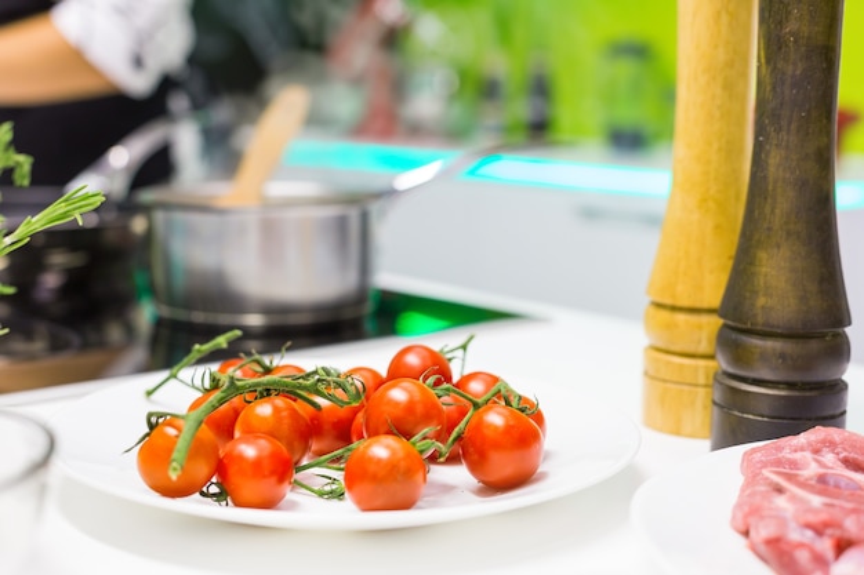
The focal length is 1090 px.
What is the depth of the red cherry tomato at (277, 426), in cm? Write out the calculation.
Edges: (240, 412), (310, 442)
Physical size ≈ 4.5 cm
Apparent size = √((310 - 240)² + (442 - 412)²) = 76 px
Depth = focal length · physical size / apparent size = 1090 · 4.5 / 76 = 64.5 cm
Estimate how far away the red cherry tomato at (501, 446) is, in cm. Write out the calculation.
Edges: (501, 404), (501, 490)
Physical size ≈ 5.0 cm
Apparent size = 490 - 404 = 86 px
Depth = focal length · physical size / apparent size = 1090 · 5.0 / 86 = 63.4 cm
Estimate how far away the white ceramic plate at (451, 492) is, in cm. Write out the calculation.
Edges: (58, 452), (637, 452)
Physical size ≈ 35.1 cm
Apparent size = 637 - 58 = 579 px
Depth = focal length · physical size / apparent size = 1090 · 35.1 / 579 = 66.1 cm
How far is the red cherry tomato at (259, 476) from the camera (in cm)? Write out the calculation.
Edges: (216, 471), (293, 471)
Physical size ≈ 4.2 cm
Apparent size = 293 - 216 = 77 px
Depth = focal length · physical size / apparent size = 1090 · 4.2 / 77 = 59.5 cm
